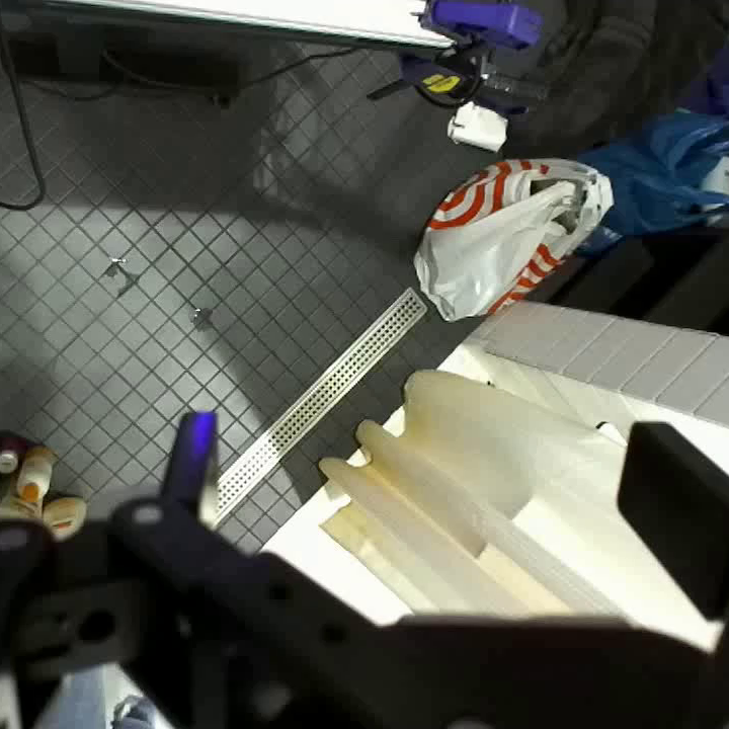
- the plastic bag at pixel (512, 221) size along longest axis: 0.38 metres
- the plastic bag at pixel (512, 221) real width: 0.24 metres
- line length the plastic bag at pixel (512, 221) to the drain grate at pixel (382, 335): 0.36 metres
